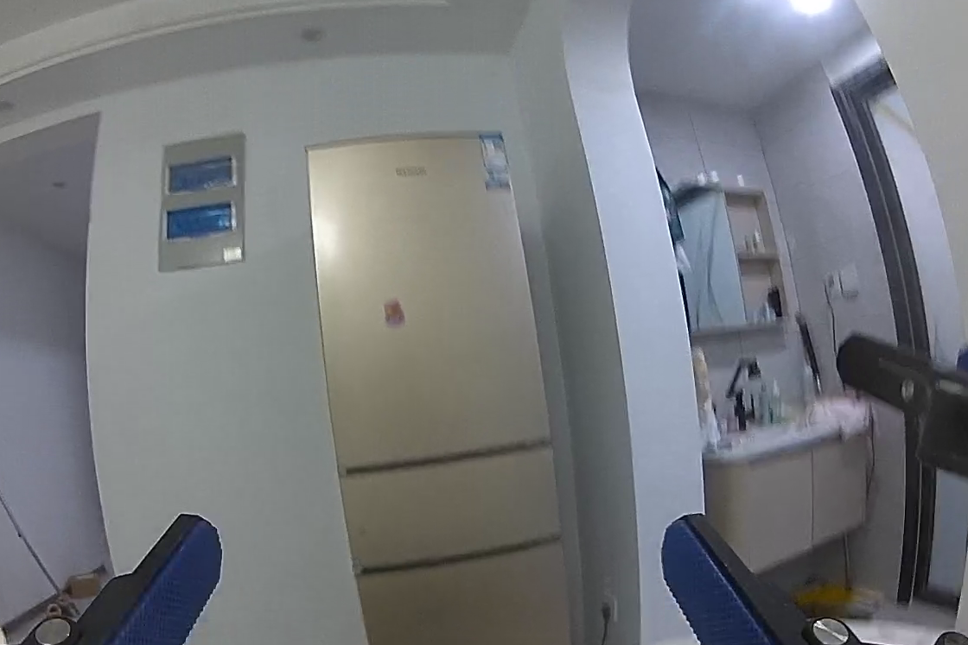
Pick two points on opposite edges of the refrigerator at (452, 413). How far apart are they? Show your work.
Actual size ≈ 51.6 cm
Edge pixels: (333, 430), (544, 400)
Apparent size = sqrt((544 - 333)^2 + (430 - 400)^2) = 213 px
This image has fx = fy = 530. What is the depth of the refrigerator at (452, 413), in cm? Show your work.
Distance from the camera = focal length * actual size / apparent size = 530 * 51.6 / 213 = 128.4 cm
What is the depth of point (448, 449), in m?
1.249
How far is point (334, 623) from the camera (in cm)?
165.4
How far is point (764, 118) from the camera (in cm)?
204.6
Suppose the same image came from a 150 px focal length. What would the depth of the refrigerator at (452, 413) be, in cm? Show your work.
Distance from the camera = focal length * actual size / apparent size = 150 * 51.6 / 213 = 36.3 cm
